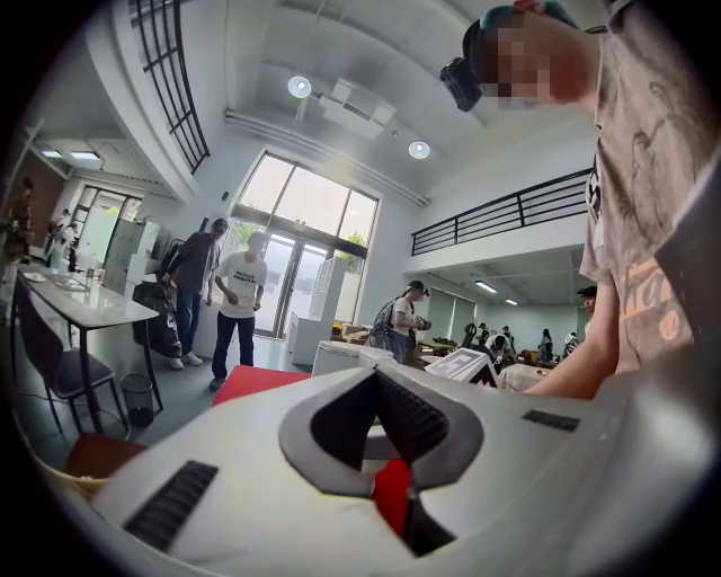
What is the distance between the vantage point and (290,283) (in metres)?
3.281

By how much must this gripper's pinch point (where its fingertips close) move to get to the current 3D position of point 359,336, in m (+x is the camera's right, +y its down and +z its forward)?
(-0.147, 0.948, 3.095)

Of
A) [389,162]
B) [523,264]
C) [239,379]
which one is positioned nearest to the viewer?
[239,379]

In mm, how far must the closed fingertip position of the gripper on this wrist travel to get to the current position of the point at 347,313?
3702

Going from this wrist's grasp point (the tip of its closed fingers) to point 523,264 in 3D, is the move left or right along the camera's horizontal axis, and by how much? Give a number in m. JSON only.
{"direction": "right", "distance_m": 2.941}

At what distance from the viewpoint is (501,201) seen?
2351 mm

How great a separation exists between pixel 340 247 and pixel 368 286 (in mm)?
1085

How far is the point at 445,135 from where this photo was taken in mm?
2916

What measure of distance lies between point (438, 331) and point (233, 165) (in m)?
6.657

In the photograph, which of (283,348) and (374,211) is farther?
(374,211)

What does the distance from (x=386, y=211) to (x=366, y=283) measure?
1.936 meters

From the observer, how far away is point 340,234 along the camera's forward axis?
3743 mm

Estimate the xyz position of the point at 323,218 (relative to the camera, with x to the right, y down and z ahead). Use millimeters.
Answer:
(-970, -1503, 3605)

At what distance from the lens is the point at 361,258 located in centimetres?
393.7

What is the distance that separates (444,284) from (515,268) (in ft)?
7.433

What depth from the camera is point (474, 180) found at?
2926 millimetres

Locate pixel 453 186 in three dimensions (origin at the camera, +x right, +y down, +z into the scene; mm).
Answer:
(2040, -2332, 3441)

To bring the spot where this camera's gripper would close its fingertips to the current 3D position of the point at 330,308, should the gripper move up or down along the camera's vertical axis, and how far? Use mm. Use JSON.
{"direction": "down", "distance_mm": 308}

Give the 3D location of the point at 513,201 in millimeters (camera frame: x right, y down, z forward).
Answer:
(2480, -1425, 2180)

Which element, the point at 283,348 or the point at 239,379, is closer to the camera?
the point at 239,379

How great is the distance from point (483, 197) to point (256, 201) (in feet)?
15.059

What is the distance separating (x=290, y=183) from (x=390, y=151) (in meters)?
2.601

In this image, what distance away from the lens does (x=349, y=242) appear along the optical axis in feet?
12.416

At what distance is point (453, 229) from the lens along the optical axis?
11.076 ft

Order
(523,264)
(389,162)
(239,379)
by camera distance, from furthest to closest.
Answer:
1. (389,162)
2. (523,264)
3. (239,379)

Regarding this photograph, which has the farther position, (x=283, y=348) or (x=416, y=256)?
(x=416, y=256)

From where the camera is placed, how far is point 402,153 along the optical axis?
3.673 meters
